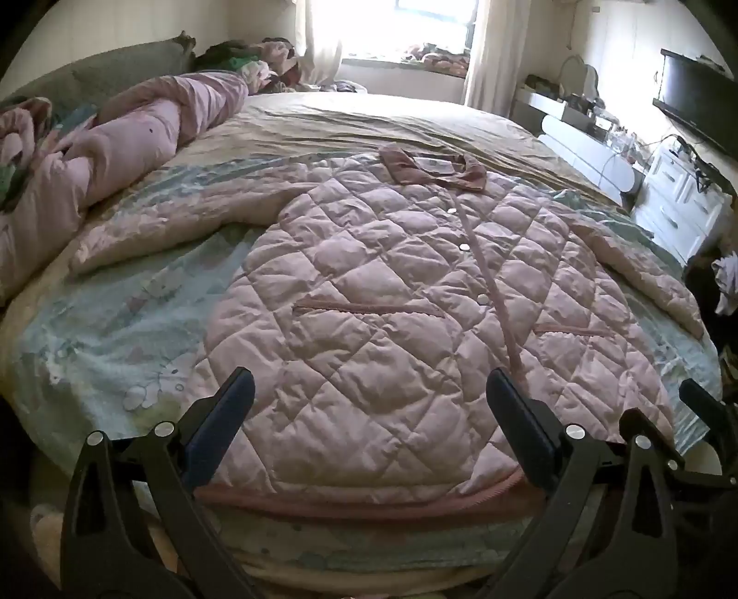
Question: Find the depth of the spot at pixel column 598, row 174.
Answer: 49.0 in

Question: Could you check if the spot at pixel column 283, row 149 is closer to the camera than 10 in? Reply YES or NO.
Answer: NO

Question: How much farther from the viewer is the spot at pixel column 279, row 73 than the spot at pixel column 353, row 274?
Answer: 52.2 in

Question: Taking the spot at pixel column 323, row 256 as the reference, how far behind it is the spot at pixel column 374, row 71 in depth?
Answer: 71.4 in

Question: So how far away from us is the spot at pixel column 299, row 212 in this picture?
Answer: 15.5 in

